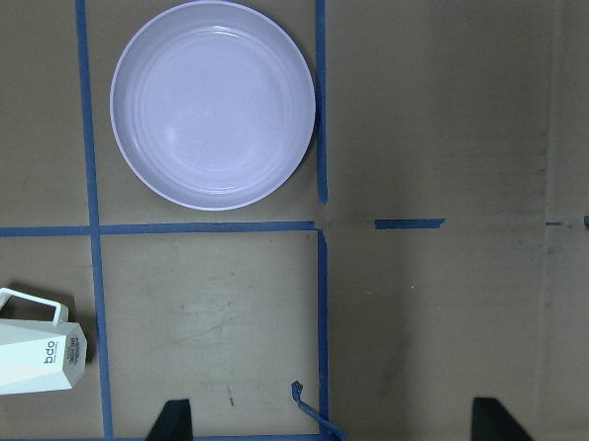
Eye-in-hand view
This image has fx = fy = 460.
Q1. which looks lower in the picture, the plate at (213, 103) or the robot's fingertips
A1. the robot's fingertips

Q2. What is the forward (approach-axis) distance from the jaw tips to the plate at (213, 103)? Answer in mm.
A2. 321

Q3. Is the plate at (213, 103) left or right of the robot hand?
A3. left

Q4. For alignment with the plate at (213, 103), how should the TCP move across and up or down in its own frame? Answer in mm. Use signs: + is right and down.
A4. (-99, -162)

